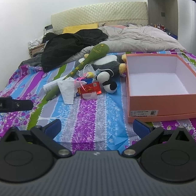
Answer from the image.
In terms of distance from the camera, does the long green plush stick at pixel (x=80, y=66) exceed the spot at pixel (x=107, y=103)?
yes
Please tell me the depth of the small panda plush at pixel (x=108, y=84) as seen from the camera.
Somewhere near 48.3 cm.
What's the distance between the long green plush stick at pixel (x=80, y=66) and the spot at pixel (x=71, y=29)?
Just about 155.0 cm.
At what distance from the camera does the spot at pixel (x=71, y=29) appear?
165.8 cm, roughly.
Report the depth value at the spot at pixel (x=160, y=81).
It's 50.9 cm away.
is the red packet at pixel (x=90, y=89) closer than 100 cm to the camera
yes
